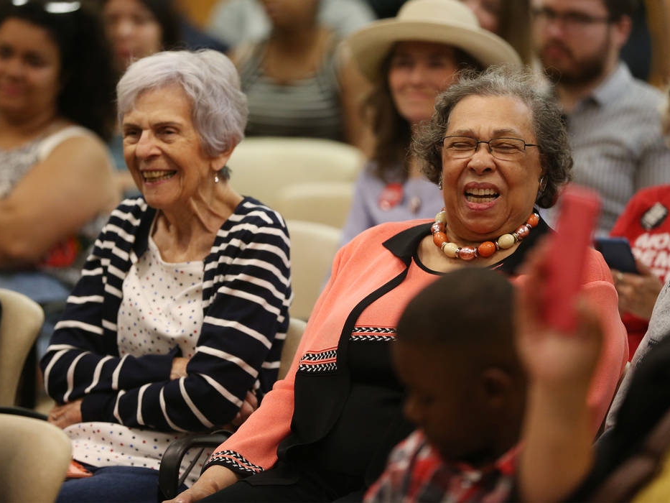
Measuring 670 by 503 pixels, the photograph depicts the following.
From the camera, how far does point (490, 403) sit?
284cm

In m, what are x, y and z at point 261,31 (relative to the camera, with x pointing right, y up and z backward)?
(-0.47, 1.42, -12.08)

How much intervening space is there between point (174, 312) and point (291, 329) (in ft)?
1.08

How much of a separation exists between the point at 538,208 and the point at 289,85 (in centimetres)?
506

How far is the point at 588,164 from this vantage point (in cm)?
752

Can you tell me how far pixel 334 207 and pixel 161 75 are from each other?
2.65m

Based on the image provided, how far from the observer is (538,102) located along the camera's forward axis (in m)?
4.64

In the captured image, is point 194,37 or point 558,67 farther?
point 194,37

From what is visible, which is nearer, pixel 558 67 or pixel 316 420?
pixel 316 420

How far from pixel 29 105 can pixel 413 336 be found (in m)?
4.86

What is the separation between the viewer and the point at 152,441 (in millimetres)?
4948

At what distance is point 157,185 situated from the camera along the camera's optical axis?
17.1ft

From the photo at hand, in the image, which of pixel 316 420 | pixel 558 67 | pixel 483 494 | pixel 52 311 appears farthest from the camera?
pixel 558 67

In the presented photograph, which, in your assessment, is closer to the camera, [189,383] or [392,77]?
[189,383]

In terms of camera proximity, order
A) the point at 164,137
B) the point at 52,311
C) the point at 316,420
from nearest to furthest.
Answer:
1. the point at 316,420
2. the point at 164,137
3. the point at 52,311

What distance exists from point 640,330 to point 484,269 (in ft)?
8.64

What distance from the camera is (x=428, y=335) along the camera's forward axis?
9.33 ft

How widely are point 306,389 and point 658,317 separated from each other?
2.74 feet

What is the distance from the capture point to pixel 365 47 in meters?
7.21

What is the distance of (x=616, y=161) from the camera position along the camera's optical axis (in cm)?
745

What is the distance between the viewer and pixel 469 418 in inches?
112

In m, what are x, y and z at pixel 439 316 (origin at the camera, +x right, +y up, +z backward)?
(0.16, -0.10, -2.83)

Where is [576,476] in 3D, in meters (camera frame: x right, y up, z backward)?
(0.34, -0.32, -2.67)
